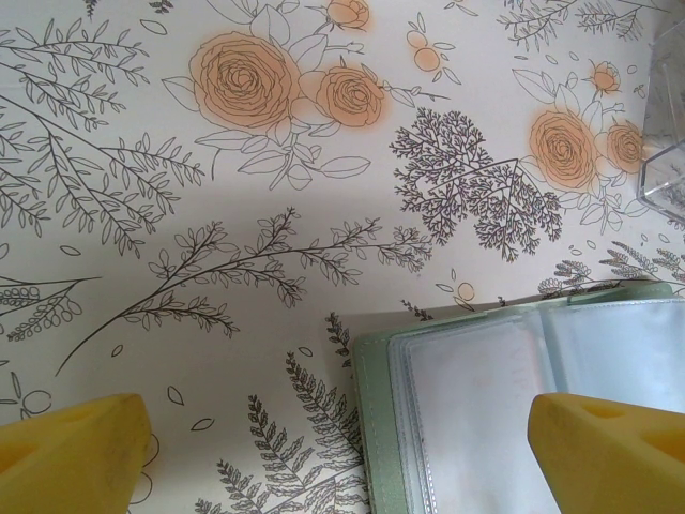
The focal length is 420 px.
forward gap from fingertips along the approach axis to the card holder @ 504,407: 4 cm.
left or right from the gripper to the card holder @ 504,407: Right.
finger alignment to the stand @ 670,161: 17 cm to the right, 2 cm up.
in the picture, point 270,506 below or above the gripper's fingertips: Below.
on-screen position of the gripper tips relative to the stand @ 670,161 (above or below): Below.
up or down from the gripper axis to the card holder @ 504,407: Down.
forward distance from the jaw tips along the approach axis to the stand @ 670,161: 15 cm.
